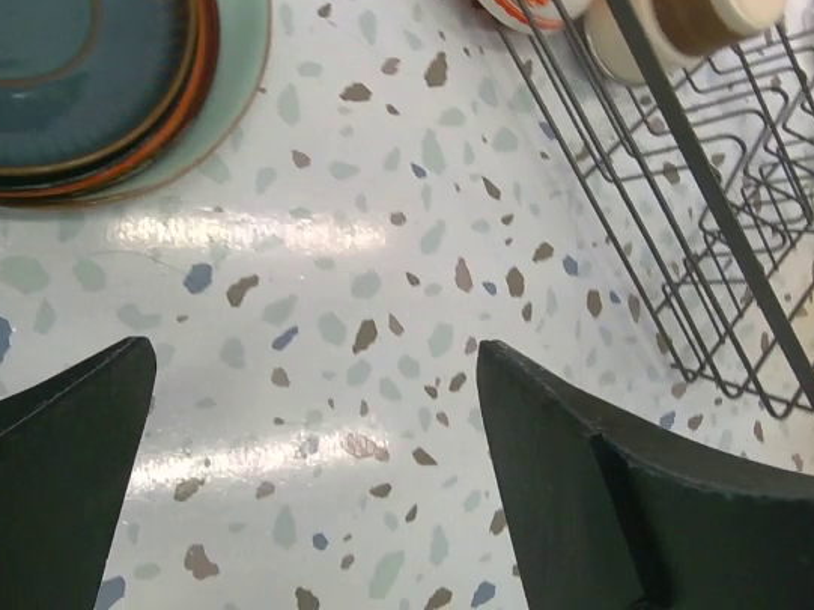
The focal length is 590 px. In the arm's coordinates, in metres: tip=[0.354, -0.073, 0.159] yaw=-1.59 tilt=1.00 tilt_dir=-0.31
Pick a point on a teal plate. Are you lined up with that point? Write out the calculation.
Teal plate: pixel (24, 14)
Going straight down, the gripper lands at: (198, 330)
Offset right in the image ≈ -0.077 m
Offset up in the image ≈ 0.120 m
Image right, in the arm's axes = (cos(yaw), sin(yaw)) = (cos(-1.59), sin(-1.59)) = (-0.019, -1.000)
Image up, in the arm's axes = (-sin(yaw), cos(yaw)) = (1.000, -0.019)
Move = offset right · image right + offset up · image up = -0.077 · (-0.019, -1.000) + 0.120 · (1.000, -0.019) = (0.121, 0.075) m
New position = tip + move = (0.354, -0.073) + (0.121, 0.075) = (0.475, 0.002) m
Length of the move = √(0.121² + 0.075²) = 0.142 m
Lined up (within 0.02 m)? 0.142 ≥ 0.02, so no
